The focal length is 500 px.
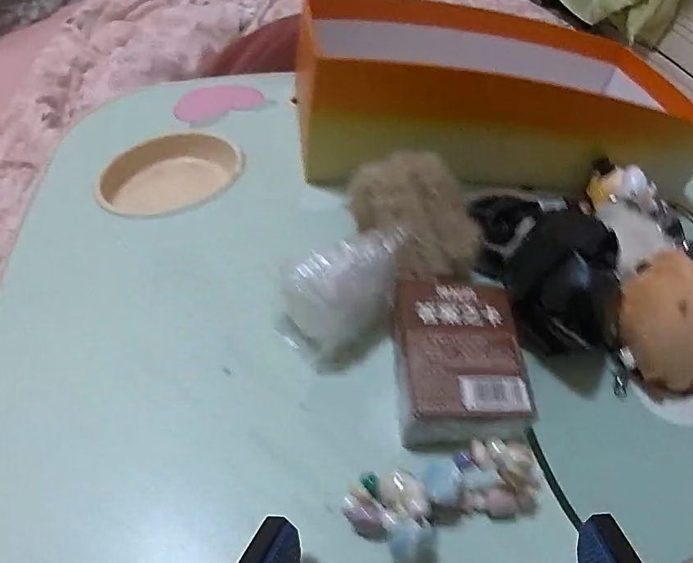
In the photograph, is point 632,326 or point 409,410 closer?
point 409,410

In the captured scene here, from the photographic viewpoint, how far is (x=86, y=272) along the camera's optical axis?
0.197m

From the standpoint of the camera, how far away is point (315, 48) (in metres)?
0.206

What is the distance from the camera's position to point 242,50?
0.391m

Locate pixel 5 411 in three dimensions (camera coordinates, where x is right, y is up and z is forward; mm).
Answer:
(-127, -37, 150)

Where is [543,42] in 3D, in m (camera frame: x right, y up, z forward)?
(0.128, 0.179, 0.315)

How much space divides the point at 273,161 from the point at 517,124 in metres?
0.123

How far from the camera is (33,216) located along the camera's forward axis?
0.735 ft

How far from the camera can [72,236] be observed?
21.4 centimetres

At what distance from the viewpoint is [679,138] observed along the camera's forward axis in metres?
0.238

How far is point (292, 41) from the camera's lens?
1.165 ft

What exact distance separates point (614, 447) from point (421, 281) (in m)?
0.092

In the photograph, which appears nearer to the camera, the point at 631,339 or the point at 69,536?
the point at 69,536

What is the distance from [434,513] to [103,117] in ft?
1.008

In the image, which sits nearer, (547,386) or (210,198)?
(547,386)

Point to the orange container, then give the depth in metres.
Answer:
(489,108), 0.220 metres

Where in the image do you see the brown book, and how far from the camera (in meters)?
[464, 361], 0.152 meters

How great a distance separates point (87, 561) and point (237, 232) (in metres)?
0.143

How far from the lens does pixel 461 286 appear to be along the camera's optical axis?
0.173 m
